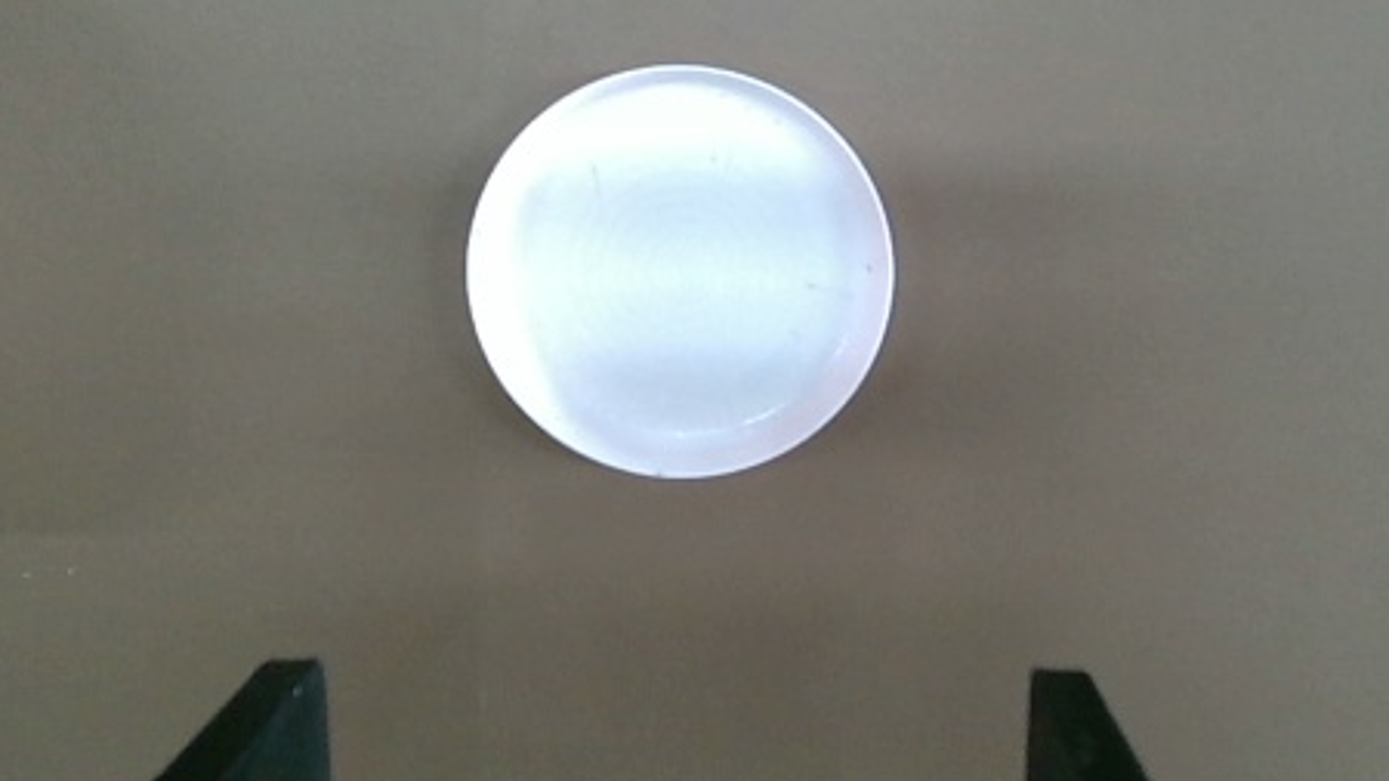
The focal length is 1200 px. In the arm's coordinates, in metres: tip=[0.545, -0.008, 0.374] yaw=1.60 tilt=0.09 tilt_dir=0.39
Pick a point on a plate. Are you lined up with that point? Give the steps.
Plate: at (680, 263)
Going straight down, the gripper lands at: (705, 227)
Gap right in the picture: about -0.011 m
Gap up in the picture: about -0.017 m
Picture right, in the arm's axes = (cos(yaw), sin(yaw)) = (cos(1.60), sin(1.60)) = (-0.029, 1.000)
Picture up, in the arm's axes = (-sin(yaw), cos(yaw)) = (-1.000, -0.029)
Move = gap right * picture right + gap up * picture up = -0.011 * (-0.029, 1.000) + (-0.017) * (-1.000, -0.029) = (0.017, -0.011) m
New position = tip + move = (0.545, -0.008) + (0.017, -0.011) = (0.562, -0.019) m
Length of the move = sqrt(0.017^2 + (-0.011)^2) = 0.02025 m
Lined up (within 0.02 m)? 0.02025 >= 0.02, so no
